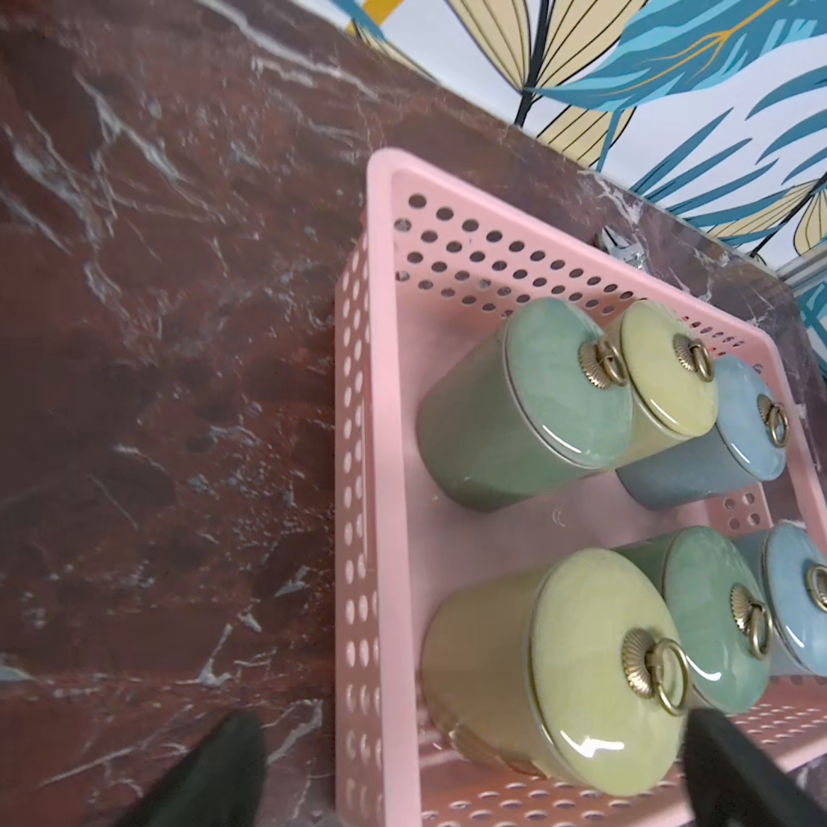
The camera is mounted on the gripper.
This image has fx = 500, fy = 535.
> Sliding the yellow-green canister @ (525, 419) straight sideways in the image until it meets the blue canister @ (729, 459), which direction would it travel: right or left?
right
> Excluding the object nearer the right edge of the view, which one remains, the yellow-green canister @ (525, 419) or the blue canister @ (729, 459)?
the yellow-green canister
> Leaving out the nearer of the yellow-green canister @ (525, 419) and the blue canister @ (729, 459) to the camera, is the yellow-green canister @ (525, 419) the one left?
no
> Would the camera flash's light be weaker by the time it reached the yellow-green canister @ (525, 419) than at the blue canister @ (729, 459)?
no
